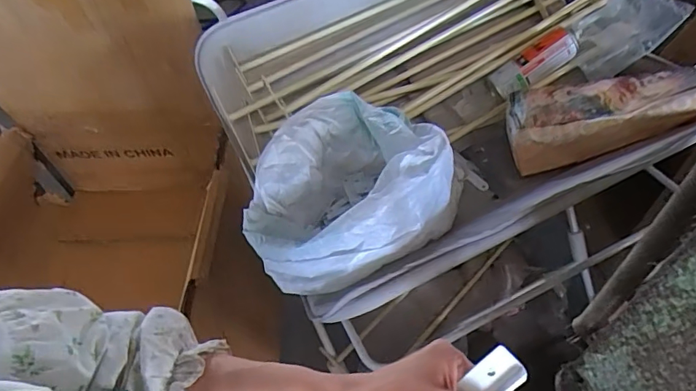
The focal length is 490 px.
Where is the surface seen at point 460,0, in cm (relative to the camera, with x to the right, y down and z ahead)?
(22.9, -39.9, 99.3)

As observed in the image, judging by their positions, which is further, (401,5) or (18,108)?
(18,108)

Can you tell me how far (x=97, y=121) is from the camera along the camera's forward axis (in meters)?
1.37

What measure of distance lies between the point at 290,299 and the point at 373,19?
0.61m

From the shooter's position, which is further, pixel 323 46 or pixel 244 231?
pixel 323 46

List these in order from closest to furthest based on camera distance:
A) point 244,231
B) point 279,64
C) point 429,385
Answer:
point 429,385 → point 244,231 → point 279,64

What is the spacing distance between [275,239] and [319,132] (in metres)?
0.17

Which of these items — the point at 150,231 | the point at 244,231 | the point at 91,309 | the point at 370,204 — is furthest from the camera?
the point at 150,231

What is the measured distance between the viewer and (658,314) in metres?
0.13

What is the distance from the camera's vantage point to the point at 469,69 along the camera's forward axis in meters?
0.92

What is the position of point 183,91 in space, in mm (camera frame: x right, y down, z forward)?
(-429, -273, 1271)

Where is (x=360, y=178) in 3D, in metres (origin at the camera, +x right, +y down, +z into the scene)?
(0.021, -0.029, 0.832)

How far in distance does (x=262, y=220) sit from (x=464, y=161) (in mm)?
383

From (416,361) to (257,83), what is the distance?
721 mm

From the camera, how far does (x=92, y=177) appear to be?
1564mm

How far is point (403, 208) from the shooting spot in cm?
58.5

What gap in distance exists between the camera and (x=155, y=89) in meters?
1.29

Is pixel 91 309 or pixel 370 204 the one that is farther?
pixel 370 204

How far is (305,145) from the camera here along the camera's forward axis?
690 mm

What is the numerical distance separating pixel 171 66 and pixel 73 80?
0.830 feet

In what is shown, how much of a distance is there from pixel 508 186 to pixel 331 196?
0.30 metres

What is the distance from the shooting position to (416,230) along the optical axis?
2.008ft

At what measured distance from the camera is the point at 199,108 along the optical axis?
1291 mm
